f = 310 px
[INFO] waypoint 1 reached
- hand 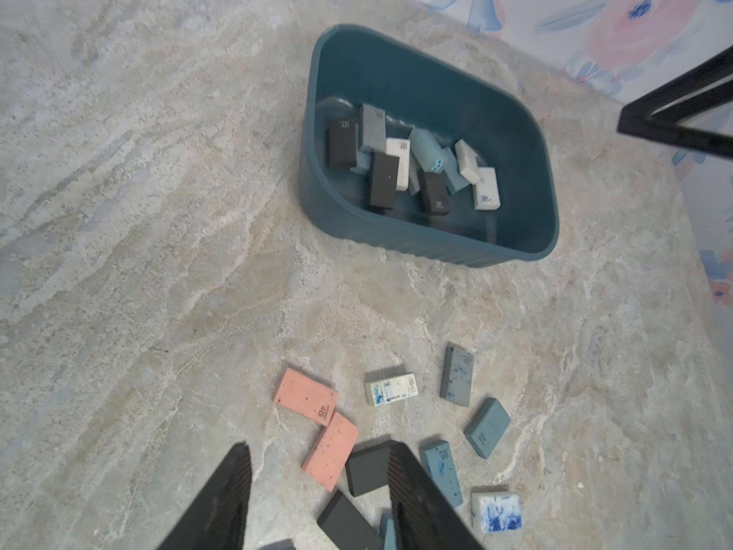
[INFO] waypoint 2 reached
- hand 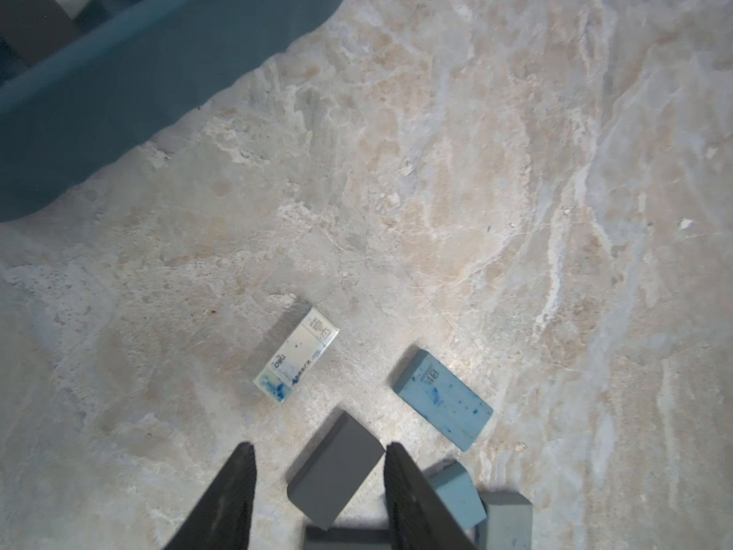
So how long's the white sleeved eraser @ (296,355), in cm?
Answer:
approximately 4.2 cm
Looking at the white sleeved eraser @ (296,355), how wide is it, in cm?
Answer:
approximately 1.6 cm
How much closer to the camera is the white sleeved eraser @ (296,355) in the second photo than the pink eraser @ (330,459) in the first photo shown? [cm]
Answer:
7.9 cm
